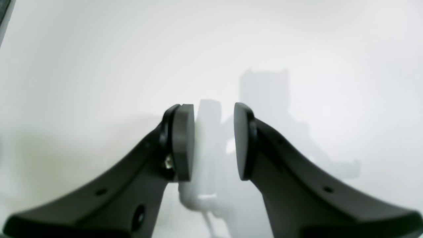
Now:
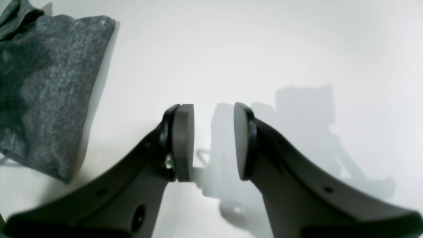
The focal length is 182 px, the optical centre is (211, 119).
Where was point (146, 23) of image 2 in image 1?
out of view
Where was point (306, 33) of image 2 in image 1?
out of view
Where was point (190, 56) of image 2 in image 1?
out of view
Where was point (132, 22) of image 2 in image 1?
out of view
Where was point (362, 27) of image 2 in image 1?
out of view
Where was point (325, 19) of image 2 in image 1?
out of view
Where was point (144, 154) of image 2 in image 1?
on the gripper
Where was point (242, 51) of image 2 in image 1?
out of view
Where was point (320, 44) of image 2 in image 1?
out of view
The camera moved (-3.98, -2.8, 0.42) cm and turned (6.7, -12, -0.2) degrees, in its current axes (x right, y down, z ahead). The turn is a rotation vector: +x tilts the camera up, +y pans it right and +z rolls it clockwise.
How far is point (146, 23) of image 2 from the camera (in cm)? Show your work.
Match in image 1: out of view, so can't triangulate
Depth ≈ 22.6 cm
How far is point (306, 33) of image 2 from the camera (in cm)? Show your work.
Match in image 1: out of view, so can't triangulate
Depth ≈ 17.2 cm
